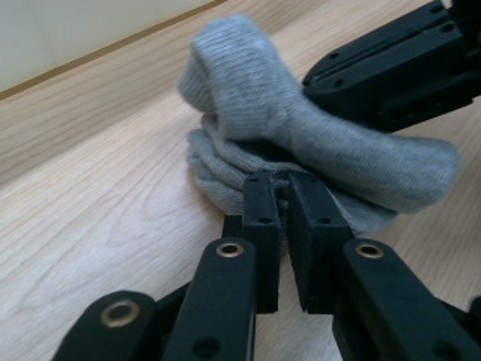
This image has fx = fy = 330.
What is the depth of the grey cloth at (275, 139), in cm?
9.0
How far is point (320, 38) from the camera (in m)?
0.194
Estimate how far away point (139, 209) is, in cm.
12.0
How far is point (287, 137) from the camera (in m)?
0.085
